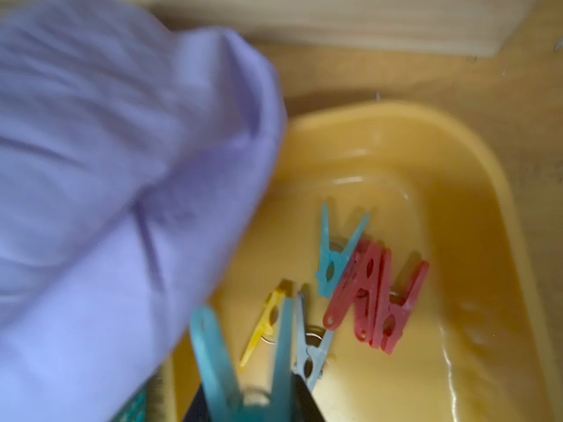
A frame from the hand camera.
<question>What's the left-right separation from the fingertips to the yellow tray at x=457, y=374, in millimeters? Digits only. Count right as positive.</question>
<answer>+117</answer>
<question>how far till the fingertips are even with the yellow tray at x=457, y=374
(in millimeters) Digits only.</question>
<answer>51</answer>
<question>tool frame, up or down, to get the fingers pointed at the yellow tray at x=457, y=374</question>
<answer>down</answer>
